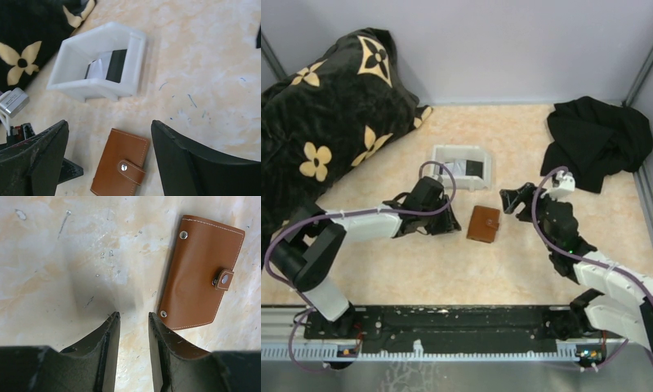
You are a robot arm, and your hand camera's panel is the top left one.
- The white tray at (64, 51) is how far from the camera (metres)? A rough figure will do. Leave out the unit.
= 0.37
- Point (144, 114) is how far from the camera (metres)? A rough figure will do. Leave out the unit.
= 0.29
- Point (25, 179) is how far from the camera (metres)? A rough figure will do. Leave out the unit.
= 0.07
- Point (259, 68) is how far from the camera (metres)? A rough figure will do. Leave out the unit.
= 0.23
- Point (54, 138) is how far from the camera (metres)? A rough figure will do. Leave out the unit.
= 0.11
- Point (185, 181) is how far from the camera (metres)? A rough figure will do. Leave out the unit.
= 0.08
